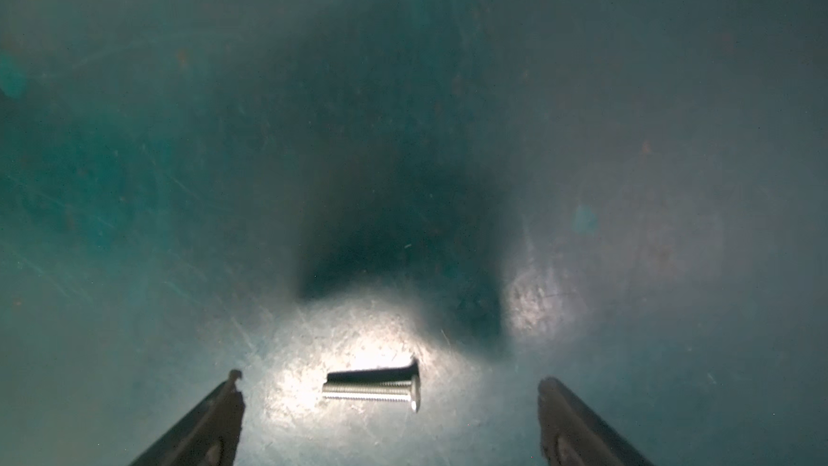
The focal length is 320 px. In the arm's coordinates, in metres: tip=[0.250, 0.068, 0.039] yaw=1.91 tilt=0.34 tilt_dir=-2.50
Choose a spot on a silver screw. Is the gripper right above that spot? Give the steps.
Silver screw: at (382, 390)
Going straight down, the gripper lands at: (391, 343)
Gap right in the picture: about -0.003 m
Gap up in the picture: about -0.018 m
Picture right, in the arm's axes = (cos(yaw), sin(yaw)) = (cos(1.91), sin(1.91)) = (-0.333, 0.943)
Picture up, in the arm's axes = (-sin(yaw), cos(yaw)) = (-0.943, -0.333)
Move = gap right * picture right + gap up * picture up = -0.003 * (-0.333, 0.943) + (-0.018) * (-0.943, -0.333) = (0.018, 0.003) m
Target = tip + move = (0.250, 0.068) + (0.018, 0.003) = (0.268, 0.071) m
Length of the move = sqrt(0.018^2 + 0.003^2) = 0.018 m
Lined up (within 0.02 m)? 0.018 < 0.02, so yes
